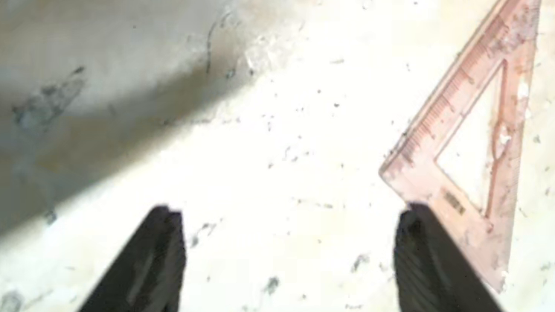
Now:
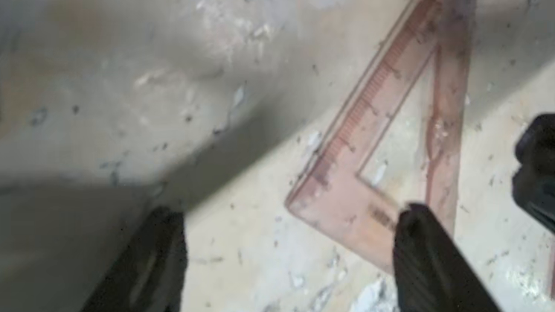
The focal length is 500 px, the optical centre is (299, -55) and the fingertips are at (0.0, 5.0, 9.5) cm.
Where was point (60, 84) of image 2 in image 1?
[245, 53]
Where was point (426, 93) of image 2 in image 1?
[493, 101]
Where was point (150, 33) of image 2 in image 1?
[301, 25]
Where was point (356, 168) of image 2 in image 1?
[434, 154]
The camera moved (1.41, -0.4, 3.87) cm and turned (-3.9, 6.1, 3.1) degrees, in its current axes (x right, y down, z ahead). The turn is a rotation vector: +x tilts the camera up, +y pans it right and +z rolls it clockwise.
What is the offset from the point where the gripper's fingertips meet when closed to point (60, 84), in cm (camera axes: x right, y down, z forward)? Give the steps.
In image 1: (245, 53)
Lens distortion: small
With the camera's turn undone = (245, 53) rotated by (3.9, -6.1, -3.1) degrees = (196, 24)
Shift in x = 196 − 60 = 136 px
Pixels from centre = 196 − 299 = -103 px
Depth = (focal length × move right − pixels from centre × move ahead) ÷ shift = (500 × 1.41 − (-103) × 3.87) ÷ 136 = (705 − (-398.61)) ÷ 136 = 1103.61 ÷ 136 = 8.1 cm
Right of the camera ≈ -3.9 cm
Down from the camera ≈ 2.1 cm
Offset = (right, down, depth) − fingertips = (-3.9, 2.1, 8.1) − (0.0, 5.0, 9.5) = (-3.9, -2.9, -1.4) cm
Would closing now pinch that exact spot? no
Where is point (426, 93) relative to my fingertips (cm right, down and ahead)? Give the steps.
In image 1: (493, 101)
Lens distortion: small
With the camera's turn undone = (493, 101) rotated by (3.9, -6.1, -3.1) degrees = (438, 51)
Shift in y = 51 − 93 = -42 px
Pixels from centre = 51 − (-55) = 106 px
Depth = (focal length × move down − pixels from centre × move ahead) ÷ shift = (500 × (-0.4) − 106 × 3.87) ÷ (-42) = (-200 − 410.22) ÷ (-42) = -610.22 ÷ (-42) = 14.5 cm
Right of the camera ≈ 3.7 cm
Down from the camera ≈ 4.0 cm
Offset = (right, down, depth) − fingertips = (3.7, 4.0, 14.5) − (0.0, 5.0, 9.5) = (3.7, -1.0, 5.0) cm
Would closing now pinch that exact spot? no
